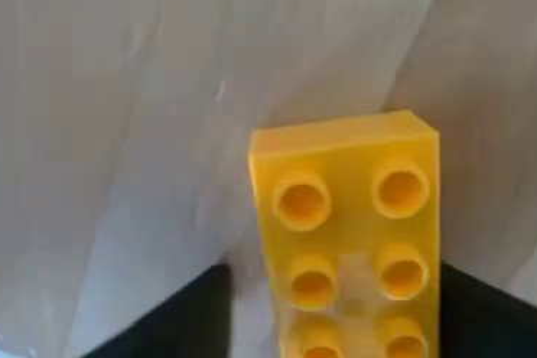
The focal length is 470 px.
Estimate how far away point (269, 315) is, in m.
0.110
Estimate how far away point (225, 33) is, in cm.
8.6
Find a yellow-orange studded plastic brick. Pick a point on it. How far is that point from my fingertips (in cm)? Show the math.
Where the fingertips would meet: at (323, 290), depth ≈ 10.9 cm
Yellow-orange studded plastic brick: at (355, 272), depth ≈ 8.4 cm
Forward = object depth - fingertip depth = 8.4 - 10.9 = -2.5 cm
Right of the fingertips ≈ 0.3 cm
Down from the fingertips ≈ -0.7 cm
Distance = √(forward² + right² + down²) = √((-2.5)² + 0.3² + (-0.7)²) = 2.6 cm
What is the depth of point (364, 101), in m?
0.092
